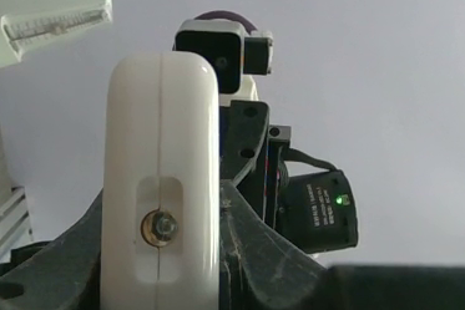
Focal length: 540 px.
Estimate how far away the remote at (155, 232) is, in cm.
7.8
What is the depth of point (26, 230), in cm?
86.6
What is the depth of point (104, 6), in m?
0.700
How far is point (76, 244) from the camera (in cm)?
9.5
